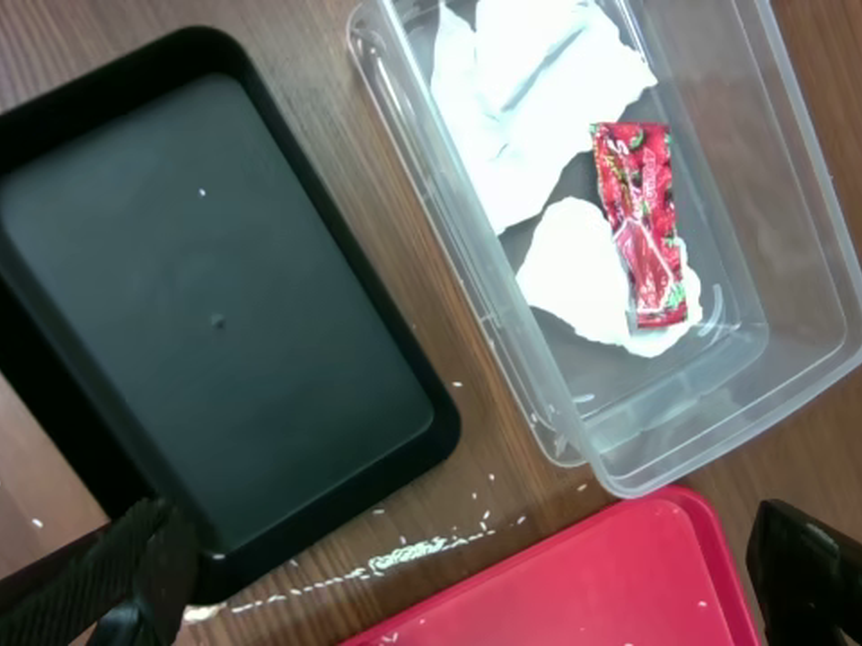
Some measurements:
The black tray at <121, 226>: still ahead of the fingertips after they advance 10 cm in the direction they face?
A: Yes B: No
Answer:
A: Yes
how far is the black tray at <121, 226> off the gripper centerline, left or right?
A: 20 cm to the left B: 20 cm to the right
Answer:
A: 20 cm to the left
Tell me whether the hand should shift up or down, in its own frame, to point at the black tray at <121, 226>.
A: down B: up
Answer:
A: down
